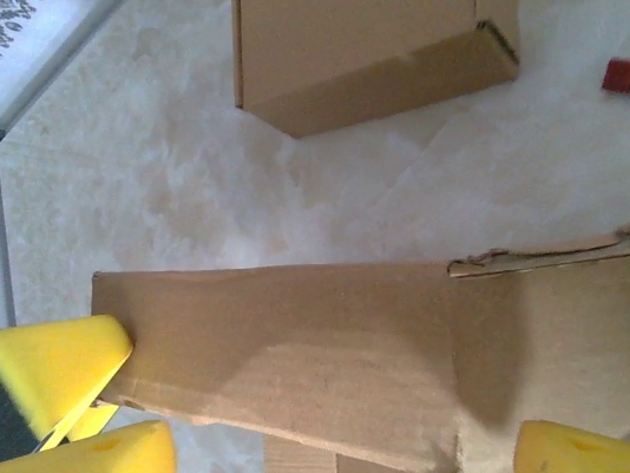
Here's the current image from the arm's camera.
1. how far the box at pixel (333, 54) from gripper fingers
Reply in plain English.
I'd put it at 8.0 inches.
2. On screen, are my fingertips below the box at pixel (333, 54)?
Yes.
